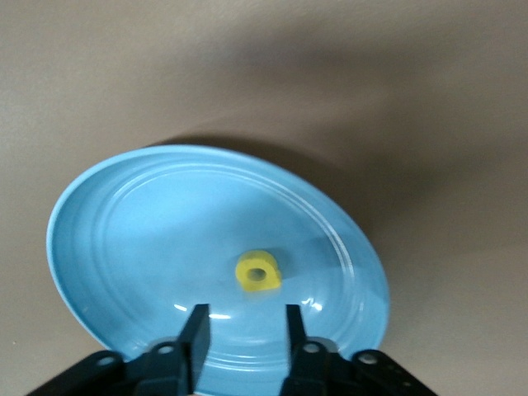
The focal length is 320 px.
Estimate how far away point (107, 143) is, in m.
0.17
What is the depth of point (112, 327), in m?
0.22
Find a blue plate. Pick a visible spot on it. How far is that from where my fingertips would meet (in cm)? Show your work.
Where the fingertips would meet: pixel (246, 322), depth ≈ 16.4 cm
Blue plate: pixel (124, 239), depth ≈ 19.4 cm
Ahead = object depth - fingertip depth = 19.4 - 16.4 = 3.0 cm
Right of the fingertips ≈ -7.6 cm
Down from the fingertips ≈ -3.9 cm
Straight-line distance = sqrt(ahead^2 + right^2 + down^2) = sqrt(3.0^2 + (-7.6)^2 + (-3.9)^2) = 9.1 cm
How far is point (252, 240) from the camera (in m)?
0.18
